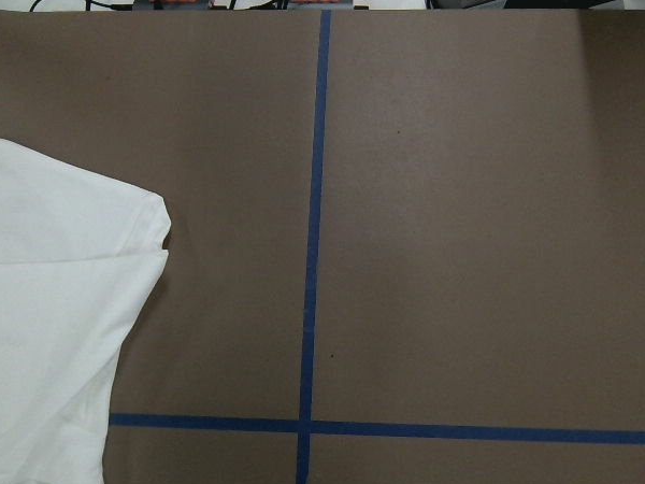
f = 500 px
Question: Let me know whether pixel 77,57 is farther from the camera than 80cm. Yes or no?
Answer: no

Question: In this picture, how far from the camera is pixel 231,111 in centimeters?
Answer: roughly 48.3cm

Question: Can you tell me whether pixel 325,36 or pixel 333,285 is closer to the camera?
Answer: pixel 333,285

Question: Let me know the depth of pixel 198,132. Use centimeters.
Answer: roughly 47.9cm

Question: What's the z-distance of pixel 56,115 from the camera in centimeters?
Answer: roughly 49.0cm

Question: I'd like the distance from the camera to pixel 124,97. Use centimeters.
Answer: roughly 49.2cm

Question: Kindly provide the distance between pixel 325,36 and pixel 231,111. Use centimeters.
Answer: roughly 12.2cm

